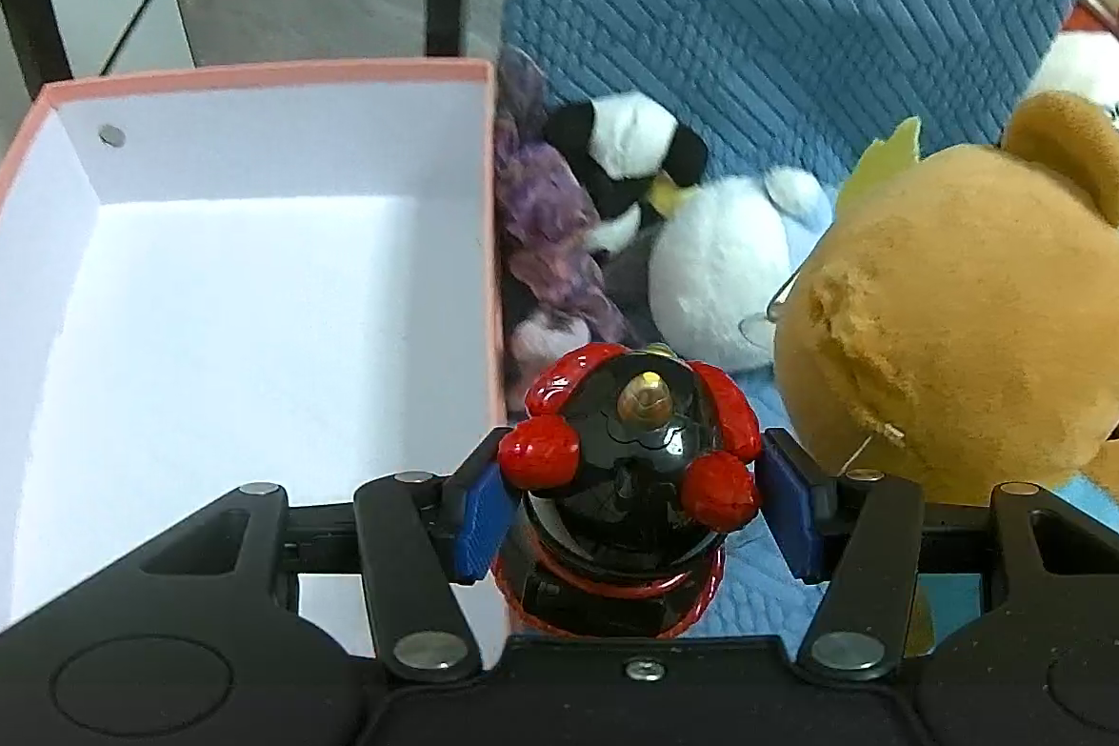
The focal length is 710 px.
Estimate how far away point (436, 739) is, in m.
0.050
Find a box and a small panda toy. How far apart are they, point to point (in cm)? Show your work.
Box: at (215, 279), depth: about 40.9 cm
Small panda toy: at (628, 151), depth: about 43.3 cm
Offset across the image: about 28.7 cm
Depth offset = 43.3 - 40.9 = 2.4 cm
Distance = sqrt(offset across the image^2 + depth offset^2) = sqrt(28.7^2 + 2.4^2) = 28.8 cm
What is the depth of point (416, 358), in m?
0.418
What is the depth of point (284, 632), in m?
0.060
